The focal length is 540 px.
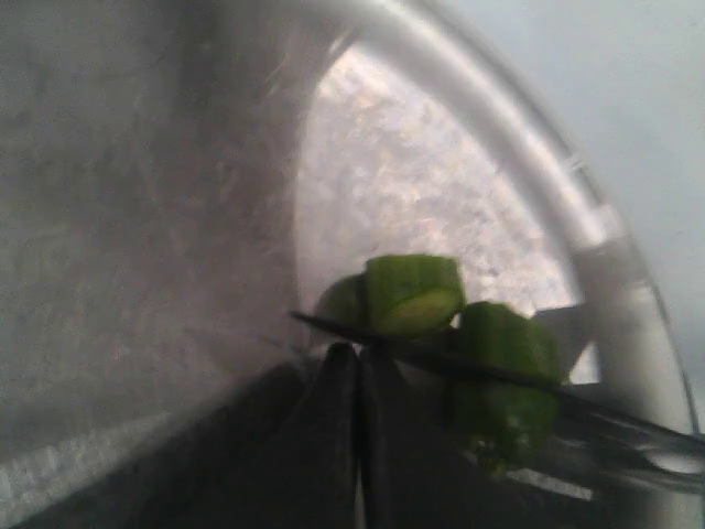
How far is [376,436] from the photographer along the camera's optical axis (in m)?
0.081

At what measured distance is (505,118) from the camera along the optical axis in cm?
20.0

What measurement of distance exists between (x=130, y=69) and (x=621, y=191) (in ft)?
0.622

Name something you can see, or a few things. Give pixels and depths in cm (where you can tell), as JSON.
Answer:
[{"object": "plate", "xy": [518, 138], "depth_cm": 20.0}, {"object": "vegetable", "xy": [414, 293]}]

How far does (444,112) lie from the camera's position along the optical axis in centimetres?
18.4

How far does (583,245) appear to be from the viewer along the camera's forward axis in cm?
19.7

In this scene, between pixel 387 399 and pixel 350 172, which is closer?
pixel 387 399

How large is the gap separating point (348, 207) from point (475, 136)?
64mm

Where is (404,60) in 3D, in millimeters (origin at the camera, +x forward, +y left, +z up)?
(183, -18, 61)

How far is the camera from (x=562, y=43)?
243 millimetres

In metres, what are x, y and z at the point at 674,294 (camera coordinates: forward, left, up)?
(0.217, -0.128, -0.022)

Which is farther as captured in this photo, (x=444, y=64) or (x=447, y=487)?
(x=444, y=64)

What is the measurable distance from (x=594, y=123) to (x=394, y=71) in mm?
104

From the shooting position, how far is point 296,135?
0.487 ft

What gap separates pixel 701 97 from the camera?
0.992 feet

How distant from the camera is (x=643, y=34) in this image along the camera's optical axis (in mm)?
293

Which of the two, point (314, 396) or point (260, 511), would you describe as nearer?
point (260, 511)

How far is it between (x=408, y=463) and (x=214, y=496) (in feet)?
0.083
